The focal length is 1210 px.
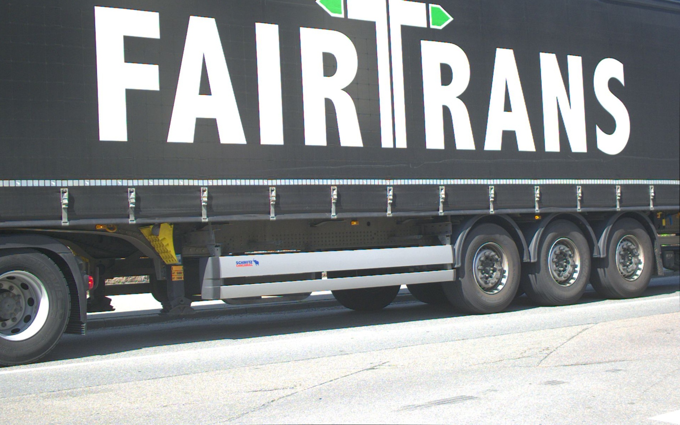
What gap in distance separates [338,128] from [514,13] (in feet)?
10.3

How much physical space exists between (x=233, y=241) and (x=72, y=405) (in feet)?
13.9

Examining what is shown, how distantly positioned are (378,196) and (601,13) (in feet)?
14.6

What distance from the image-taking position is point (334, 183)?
1241cm

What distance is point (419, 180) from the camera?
13094mm

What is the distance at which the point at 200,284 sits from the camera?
1314 cm

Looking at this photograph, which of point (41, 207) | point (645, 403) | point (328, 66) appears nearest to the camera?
point (645, 403)

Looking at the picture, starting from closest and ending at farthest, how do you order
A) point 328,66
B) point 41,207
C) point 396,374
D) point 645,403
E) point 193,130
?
1. point 645,403
2. point 396,374
3. point 41,207
4. point 193,130
5. point 328,66

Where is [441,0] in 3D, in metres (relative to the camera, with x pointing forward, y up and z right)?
(13.57, 2.30, 1.16)

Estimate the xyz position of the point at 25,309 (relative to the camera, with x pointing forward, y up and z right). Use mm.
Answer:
(10415, -865, -2683)

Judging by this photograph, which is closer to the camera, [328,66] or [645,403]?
[645,403]

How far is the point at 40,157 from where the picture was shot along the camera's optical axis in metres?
10.2

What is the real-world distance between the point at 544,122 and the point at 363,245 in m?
2.87

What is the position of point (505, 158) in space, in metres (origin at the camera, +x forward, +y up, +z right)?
(14.10, 0.57, 1.95)

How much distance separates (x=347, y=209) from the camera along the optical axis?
12.4 metres

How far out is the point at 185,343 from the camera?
1180 cm

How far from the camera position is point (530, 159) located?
1430 cm

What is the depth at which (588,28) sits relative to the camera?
15.0 meters

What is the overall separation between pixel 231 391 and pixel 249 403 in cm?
49

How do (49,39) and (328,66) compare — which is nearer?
(49,39)

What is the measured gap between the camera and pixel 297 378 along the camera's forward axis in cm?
930

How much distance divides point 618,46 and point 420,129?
359 cm

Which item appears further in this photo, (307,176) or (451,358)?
(307,176)
